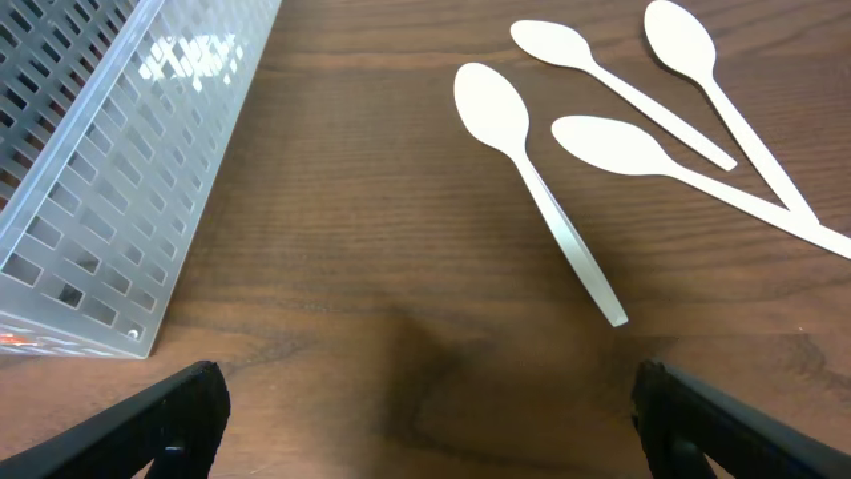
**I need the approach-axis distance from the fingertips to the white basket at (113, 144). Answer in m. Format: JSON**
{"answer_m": 0.098}

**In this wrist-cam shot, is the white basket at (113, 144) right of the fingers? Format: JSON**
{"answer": false}

